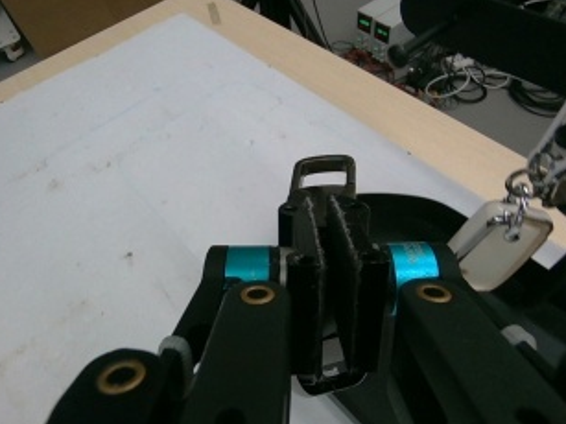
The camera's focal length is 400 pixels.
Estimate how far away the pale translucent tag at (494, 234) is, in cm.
20.8
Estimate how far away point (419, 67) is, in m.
1.392
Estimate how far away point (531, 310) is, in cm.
27.1
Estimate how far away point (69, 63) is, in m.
0.534
